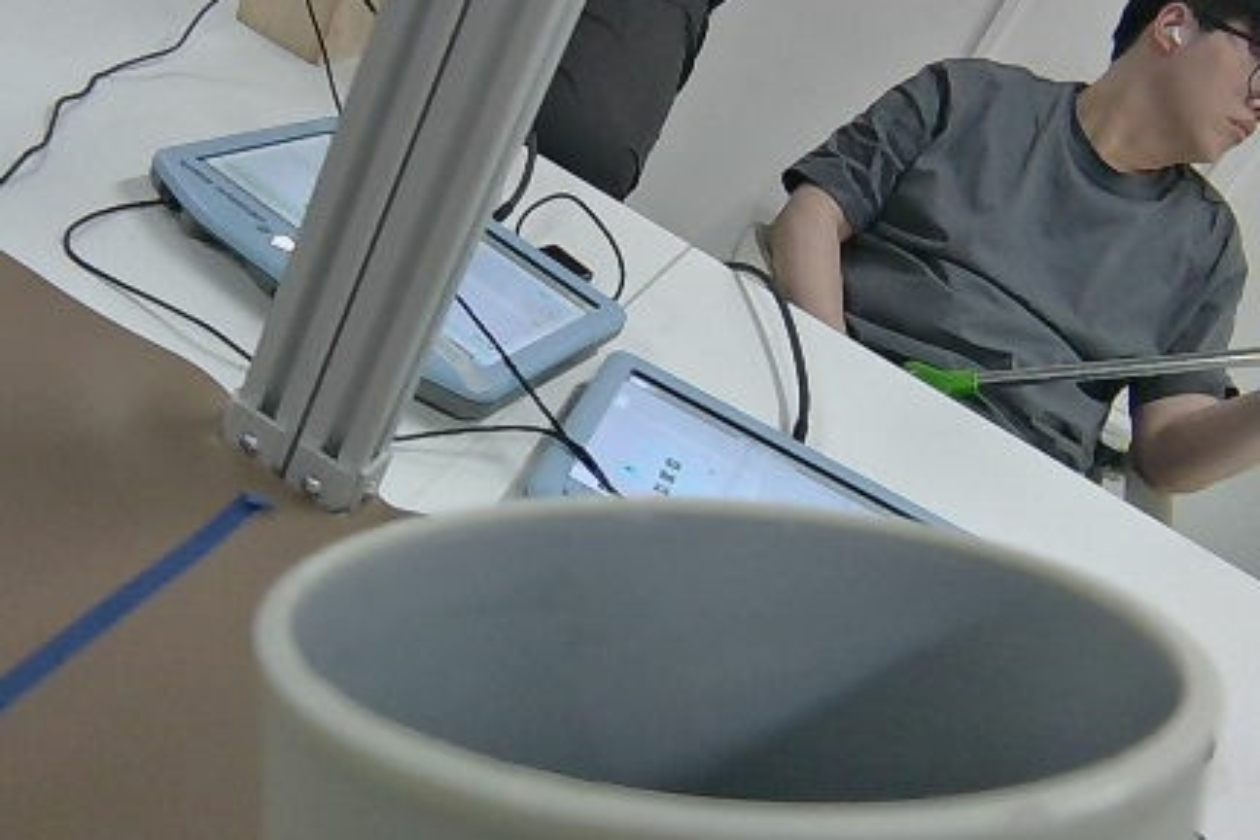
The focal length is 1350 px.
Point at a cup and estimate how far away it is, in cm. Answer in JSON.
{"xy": [751, 786], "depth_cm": 15.9}
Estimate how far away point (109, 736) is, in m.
0.44
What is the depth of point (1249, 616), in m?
1.09
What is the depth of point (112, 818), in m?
0.42
